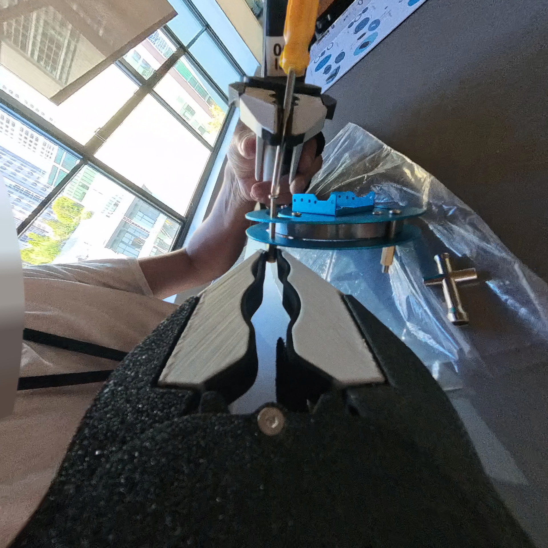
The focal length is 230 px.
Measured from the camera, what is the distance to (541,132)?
0.147 meters

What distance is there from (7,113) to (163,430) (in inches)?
94.71

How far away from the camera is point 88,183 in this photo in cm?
169.6

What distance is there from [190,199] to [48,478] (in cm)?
241.9

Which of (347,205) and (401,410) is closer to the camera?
(401,410)

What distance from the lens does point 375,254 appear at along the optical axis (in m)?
0.188

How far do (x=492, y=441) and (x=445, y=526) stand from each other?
10.0cm

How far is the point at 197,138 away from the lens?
8.829 feet

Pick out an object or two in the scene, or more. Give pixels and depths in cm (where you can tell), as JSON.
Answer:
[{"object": "dark table", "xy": [474, 118], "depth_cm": 18.4}, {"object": "metal cross wrench", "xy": [449, 284], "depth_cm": 13.7}, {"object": "screw", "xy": [272, 197], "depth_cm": 14.2}, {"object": "small brass standoff", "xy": [270, 258]}, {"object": "printed sheet", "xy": [356, 32], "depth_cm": 42.7}, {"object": "blue two-plate disc assembly", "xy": [335, 214]}]

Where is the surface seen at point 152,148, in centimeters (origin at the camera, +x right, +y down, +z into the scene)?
(-116.2, -119.5, 219.5)

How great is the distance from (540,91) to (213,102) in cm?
393.6

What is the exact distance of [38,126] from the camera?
58.99 inches

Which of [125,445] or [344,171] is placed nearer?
[125,445]

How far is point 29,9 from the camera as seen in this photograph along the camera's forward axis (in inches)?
60.33

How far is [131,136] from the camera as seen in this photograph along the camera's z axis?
6.764 ft

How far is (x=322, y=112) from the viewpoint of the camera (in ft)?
0.527

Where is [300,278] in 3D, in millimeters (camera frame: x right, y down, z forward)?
(12, 2, 104)
